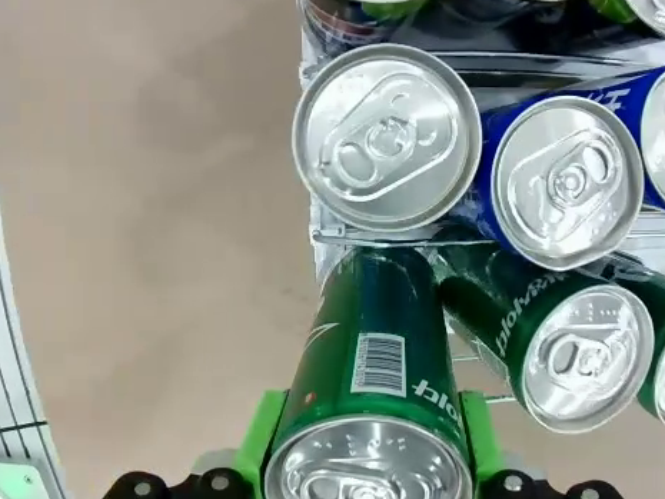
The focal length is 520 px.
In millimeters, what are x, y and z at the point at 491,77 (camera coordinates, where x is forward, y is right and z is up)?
(261, 85, 94)

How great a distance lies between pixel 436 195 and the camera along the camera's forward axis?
139 millimetres

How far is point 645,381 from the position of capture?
0.156m

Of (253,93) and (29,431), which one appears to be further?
(29,431)

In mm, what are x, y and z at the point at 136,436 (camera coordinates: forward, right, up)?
(312, -133, -123)

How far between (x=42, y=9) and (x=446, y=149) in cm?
27.3

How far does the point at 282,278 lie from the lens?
29.0 cm

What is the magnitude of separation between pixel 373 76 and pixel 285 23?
0.510 ft

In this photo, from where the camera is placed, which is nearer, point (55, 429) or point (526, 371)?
point (526, 371)

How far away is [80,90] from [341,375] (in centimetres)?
24.8

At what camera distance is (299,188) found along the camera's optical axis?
11.05 inches

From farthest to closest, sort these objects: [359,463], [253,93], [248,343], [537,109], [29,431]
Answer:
[29,431] > [248,343] > [253,93] > [537,109] > [359,463]

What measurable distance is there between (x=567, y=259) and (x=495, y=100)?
5.80 inches

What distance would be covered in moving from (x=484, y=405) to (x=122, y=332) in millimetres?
239

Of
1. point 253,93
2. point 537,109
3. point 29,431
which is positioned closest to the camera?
point 537,109

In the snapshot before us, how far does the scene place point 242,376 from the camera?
0.992 feet

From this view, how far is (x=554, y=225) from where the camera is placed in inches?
5.60

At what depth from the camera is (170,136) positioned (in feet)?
0.903

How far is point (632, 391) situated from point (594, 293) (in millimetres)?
40

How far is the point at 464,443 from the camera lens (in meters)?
0.105

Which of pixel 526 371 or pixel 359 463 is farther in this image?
pixel 526 371

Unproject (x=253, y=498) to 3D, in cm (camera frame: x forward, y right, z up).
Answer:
(10.4, -1.8, -5.5)

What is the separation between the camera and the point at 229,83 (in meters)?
0.270
